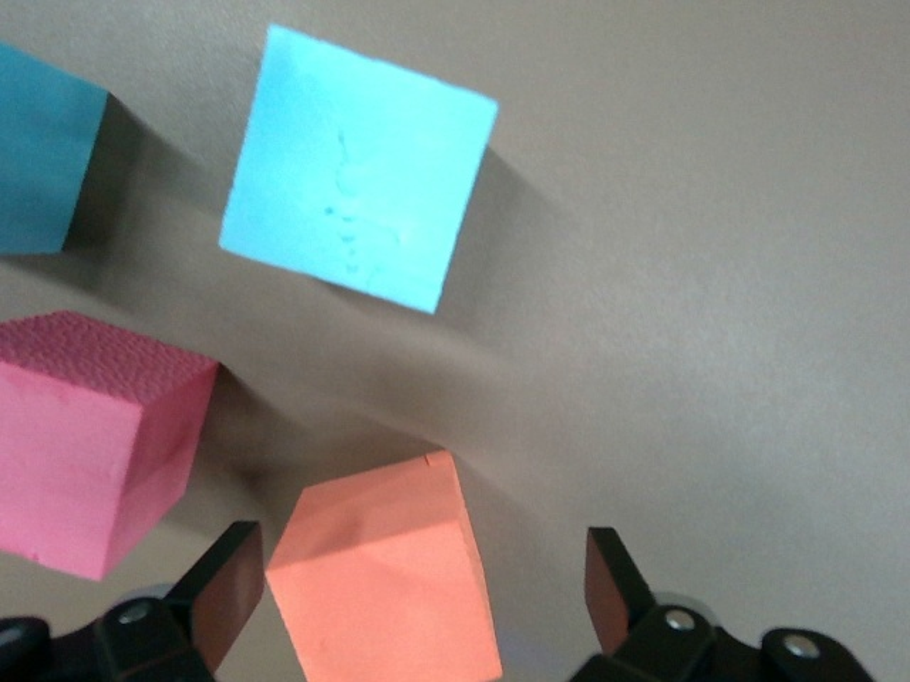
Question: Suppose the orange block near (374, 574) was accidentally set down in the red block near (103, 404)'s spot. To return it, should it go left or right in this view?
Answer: Right

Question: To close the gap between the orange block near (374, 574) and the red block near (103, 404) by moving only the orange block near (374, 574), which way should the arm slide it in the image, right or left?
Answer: Left

